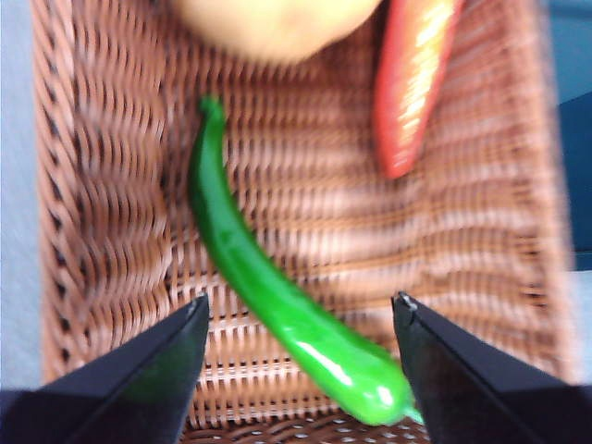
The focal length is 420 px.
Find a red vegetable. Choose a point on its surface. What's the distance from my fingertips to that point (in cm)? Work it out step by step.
Where the fingertips would meet: at (302, 307), depth ≈ 13.3 cm
Red vegetable: at (414, 79), depth ≈ 19.7 cm
Forward = object depth - fingertip depth = 19.7 - 13.3 = 6.4 cm
Right of the fingertips ≈ 5.2 cm
Down from the fingertips ≈ -9.4 cm
Straight-line distance = sqrt(forward^2 + right^2 + down^2) = sqrt(6.4^2 + 5.2^2 + (-9.4)^2) = 12.5 cm
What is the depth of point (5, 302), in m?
0.197
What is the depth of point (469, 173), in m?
0.203
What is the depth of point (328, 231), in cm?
21.5
